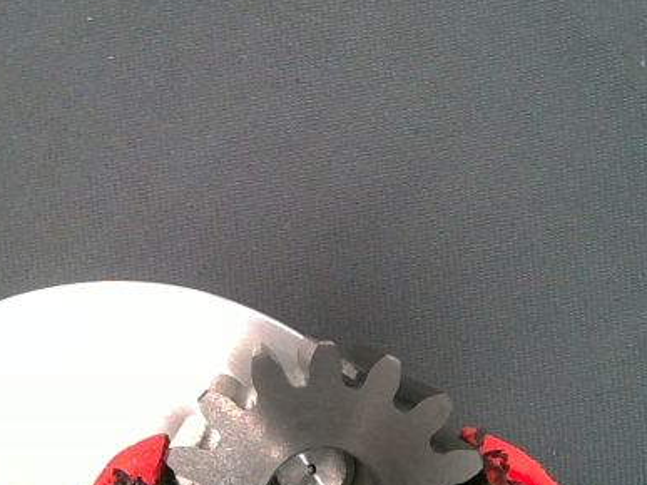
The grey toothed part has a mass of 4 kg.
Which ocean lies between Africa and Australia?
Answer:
The Indian Ocean lies between Africa and Australia.
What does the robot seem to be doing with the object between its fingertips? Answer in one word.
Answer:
Gripping
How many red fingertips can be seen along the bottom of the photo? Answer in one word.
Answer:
Two
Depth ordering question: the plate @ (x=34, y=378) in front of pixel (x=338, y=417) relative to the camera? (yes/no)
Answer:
No
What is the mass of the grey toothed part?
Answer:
4 kg
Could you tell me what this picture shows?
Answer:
A grey metal gear sits between two worn red fingertips, with a round white object to the left and a dark grey textured surface behind.
